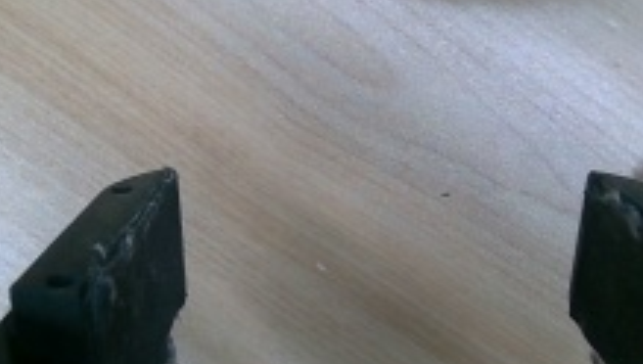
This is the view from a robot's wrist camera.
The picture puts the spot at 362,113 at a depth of 13.3 centimeters.
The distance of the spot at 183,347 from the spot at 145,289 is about 5.0 centimeters.
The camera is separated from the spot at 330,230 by 13.0 centimeters.
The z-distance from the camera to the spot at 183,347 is 12.7 centimeters.
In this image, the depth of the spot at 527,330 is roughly 13.0 centimeters.
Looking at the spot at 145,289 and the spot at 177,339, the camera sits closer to the spot at 145,289.
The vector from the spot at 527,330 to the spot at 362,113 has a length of 5.6 centimeters.
